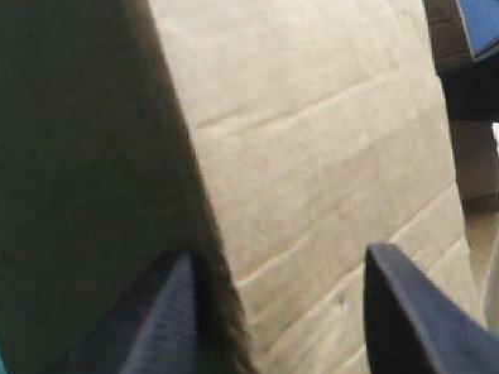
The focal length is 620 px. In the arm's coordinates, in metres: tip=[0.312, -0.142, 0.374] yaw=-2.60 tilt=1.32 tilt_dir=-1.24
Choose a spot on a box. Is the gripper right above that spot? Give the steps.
Box: at (220, 48)
Spot straight below the gripper: (262, 307)
Offset right in the image ≈ -0.030 m
Offset up in the image ≈ 0.033 m
Image right, in the arm's axes = (cos(yaw), sin(yaw)) = (cos(-2.60), sin(-2.60)) = (-0.857, -0.516)
Image up, in the arm's axes = (-sin(yaw), cos(yaw)) = (0.516, -0.857)
Move = offset right · image right + offset up · image up = -0.030 · (-0.857, -0.516) + 0.033 · (0.516, -0.857) = (0.043, -0.013) m
Goal = tip + move = (0.312, -0.142) + (0.043, -0.013) = (0.355, -0.155) m
Length of the move = √(0.043² + (-0.013)²) = 0.045 m
Lined up (within 0.02 m)? 0.045 ≥ 0.02, so no
